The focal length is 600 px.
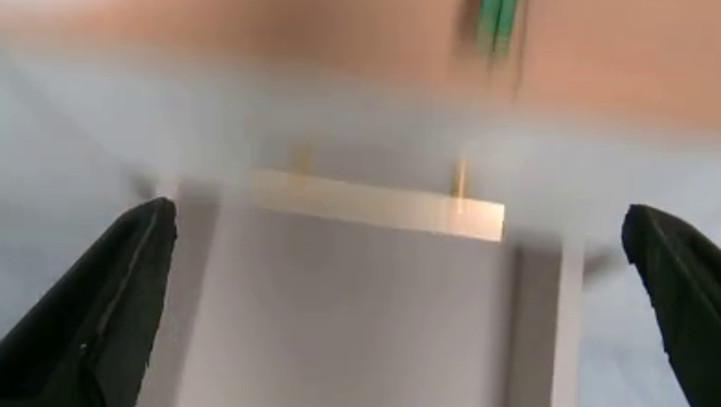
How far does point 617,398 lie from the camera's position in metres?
0.937

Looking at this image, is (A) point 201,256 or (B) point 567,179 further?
(A) point 201,256

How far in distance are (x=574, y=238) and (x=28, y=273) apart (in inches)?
34.83

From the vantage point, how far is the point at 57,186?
1.572 feet

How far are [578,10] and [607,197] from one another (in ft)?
0.431

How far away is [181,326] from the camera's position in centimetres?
54.7

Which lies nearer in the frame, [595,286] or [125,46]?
[125,46]

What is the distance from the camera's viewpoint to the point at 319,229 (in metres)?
0.627

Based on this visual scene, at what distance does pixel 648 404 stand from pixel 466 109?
2.889 ft

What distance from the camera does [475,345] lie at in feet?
1.988

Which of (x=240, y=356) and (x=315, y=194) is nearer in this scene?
(x=315, y=194)

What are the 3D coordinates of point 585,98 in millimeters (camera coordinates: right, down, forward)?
(90, -42, 245)

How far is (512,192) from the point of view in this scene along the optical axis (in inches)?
14.04

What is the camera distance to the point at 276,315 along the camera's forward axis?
1.972 feet

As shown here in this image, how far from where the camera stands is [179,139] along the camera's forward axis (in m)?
0.345

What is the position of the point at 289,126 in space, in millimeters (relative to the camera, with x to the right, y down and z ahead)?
(-36, -39, 307)

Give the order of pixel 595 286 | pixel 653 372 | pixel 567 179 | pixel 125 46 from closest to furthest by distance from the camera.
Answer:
1. pixel 125 46
2. pixel 567 179
3. pixel 595 286
4. pixel 653 372

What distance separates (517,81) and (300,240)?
1.345 ft

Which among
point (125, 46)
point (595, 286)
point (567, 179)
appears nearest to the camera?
point (125, 46)

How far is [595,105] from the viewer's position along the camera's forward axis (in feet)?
0.800

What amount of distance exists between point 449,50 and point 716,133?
113 millimetres

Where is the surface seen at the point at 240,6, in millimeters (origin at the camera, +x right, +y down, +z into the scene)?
(-49, -79, 246)

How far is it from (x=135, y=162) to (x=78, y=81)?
11.1cm
